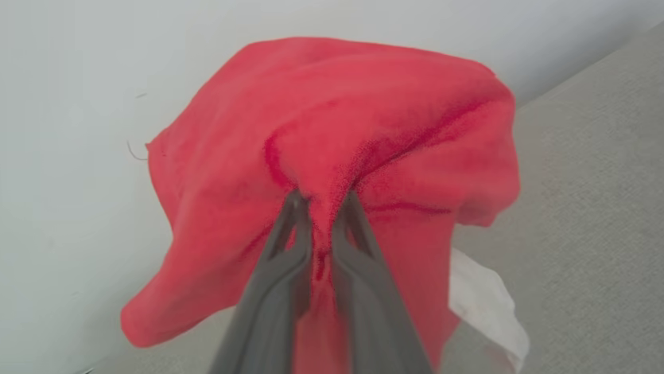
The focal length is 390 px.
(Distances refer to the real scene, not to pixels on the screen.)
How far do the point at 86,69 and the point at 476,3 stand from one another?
0.408 metres

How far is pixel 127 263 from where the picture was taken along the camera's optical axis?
572mm

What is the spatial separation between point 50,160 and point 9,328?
321 millimetres

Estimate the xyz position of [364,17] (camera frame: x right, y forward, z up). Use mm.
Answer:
(33, 394, 176)

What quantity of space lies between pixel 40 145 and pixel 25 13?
139 millimetres

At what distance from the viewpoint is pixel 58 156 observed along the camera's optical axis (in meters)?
0.394

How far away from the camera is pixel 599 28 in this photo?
0.541m

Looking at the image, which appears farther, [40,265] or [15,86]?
[40,265]

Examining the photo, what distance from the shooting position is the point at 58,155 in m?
0.394

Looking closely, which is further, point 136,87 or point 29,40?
point 136,87

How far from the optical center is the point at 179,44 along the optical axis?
0.350m

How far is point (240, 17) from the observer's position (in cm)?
35.0

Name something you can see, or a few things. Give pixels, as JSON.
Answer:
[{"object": "red basketball T-shirt", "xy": [339, 111]}]

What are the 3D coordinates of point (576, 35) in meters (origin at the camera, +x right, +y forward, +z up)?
(0.346, 0.531, 0.215)

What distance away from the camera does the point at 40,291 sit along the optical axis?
53.9 centimetres

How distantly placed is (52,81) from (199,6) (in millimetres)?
146

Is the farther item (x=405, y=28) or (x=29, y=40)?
(x=405, y=28)

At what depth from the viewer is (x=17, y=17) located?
0.287m
